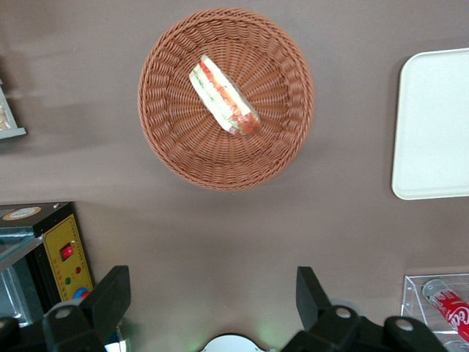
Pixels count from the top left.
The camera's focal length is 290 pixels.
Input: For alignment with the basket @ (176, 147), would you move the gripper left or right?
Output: left
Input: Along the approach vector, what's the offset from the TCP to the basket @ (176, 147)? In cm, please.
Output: 38.0
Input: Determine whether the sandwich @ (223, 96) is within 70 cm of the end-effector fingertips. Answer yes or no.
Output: Yes
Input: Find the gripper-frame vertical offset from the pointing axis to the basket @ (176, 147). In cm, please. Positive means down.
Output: -5.1
